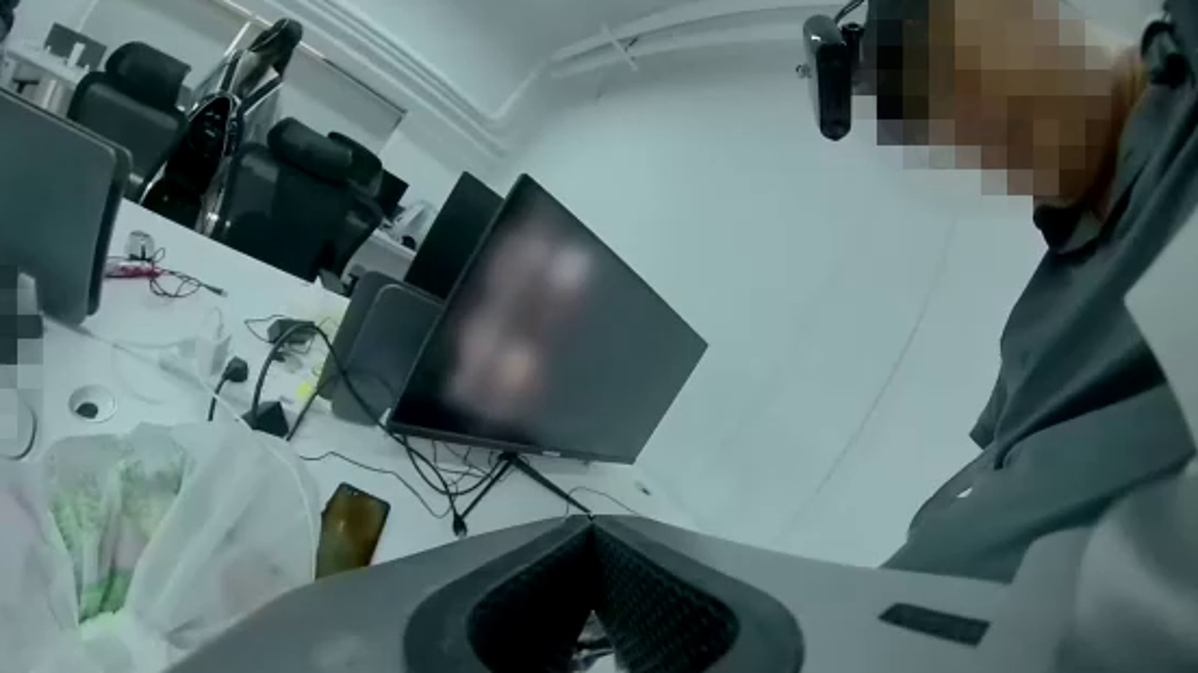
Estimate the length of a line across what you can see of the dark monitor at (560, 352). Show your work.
Actual size ≈ 35.9 cm
Edges: (504, 449), (617, 254)
Apparent size = √((617 − 504)² + (449 − 254)²) = 225 px
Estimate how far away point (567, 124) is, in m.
2.485
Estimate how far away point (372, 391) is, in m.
0.465
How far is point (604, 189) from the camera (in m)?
1.852
